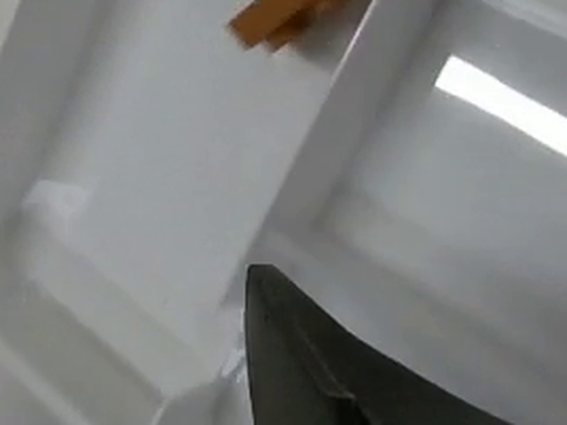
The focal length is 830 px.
How much further from the lens than the spot at (470,297) is the spot at (183,218)?
Answer:
1.6 inches
From this vantage point, how far off is the spot at (510,79)?
Answer:
8.7 inches
Where along the depth axis is the spot at (163,43), counting from the camera?
Answer:
10.7 inches
Tell me the distance between the spot at (233,140) and the spot at (102,60).
Answer:
2.4 inches
